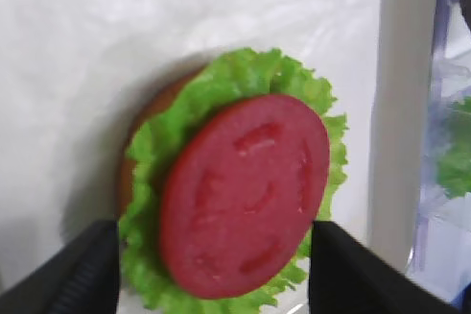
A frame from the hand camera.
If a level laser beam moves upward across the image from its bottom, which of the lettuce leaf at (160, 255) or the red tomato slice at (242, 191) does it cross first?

The lettuce leaf

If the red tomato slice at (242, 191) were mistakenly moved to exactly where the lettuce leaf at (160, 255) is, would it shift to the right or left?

Left

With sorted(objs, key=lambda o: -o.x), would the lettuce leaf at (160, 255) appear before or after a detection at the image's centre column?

After

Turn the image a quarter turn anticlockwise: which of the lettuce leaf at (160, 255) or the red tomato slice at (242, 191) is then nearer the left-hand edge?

The red tomato slice

